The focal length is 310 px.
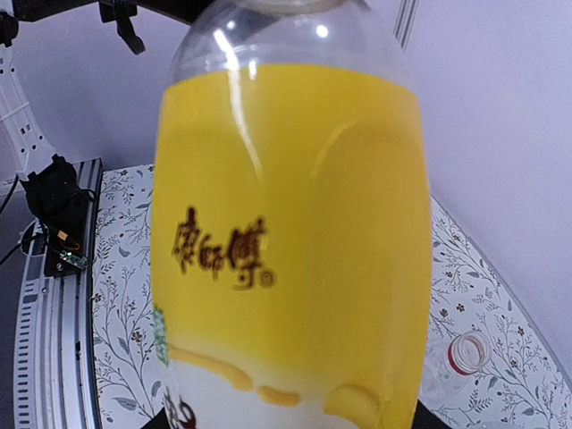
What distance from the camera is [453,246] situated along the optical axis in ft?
1.813

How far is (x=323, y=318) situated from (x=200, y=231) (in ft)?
0.080

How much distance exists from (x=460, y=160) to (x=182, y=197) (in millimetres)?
678

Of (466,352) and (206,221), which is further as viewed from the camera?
(466,352)

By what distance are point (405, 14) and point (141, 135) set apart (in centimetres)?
69.4

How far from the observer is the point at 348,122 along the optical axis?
0.049m

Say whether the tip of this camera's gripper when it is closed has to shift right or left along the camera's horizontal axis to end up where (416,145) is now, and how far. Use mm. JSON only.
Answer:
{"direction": "right", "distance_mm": 25}

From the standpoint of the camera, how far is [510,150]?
1.531 ft

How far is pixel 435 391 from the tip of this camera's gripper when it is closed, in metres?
0.175

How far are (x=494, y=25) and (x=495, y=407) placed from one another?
67.3cm

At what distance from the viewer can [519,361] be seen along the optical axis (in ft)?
1.223

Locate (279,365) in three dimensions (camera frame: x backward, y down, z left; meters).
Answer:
(-0.044, 0.024, 0.001)

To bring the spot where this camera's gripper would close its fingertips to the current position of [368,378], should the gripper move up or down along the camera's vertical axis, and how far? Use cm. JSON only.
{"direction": "up", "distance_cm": 2.3}

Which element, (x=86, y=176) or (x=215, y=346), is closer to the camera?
(x=215, y=346)

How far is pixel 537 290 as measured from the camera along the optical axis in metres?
0.437

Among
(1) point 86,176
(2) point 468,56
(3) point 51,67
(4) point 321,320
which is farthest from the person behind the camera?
(1) point 86,176

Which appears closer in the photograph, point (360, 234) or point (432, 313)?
point (360, 234)

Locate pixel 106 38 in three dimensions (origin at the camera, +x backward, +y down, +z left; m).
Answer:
(-0.443, -0.331, 0.343)

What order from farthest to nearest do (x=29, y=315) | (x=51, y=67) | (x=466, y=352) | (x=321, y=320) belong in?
1. (x=51, y=67)
2. (x=29, y=315)
3. (x=466, y=352)
4. (x=321, y=320)

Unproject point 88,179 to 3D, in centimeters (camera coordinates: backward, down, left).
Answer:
(-55.5, -7.2, 42.7)

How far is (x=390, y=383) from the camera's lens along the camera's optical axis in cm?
4.9

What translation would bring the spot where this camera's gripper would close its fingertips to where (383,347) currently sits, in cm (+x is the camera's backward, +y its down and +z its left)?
(4.4, -2.8, -1.6)

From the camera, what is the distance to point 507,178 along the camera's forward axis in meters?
0.486

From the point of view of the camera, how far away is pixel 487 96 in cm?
48.9

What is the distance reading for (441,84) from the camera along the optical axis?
1.936 ft

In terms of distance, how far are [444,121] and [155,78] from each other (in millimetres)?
635

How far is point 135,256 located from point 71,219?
5.22 inches
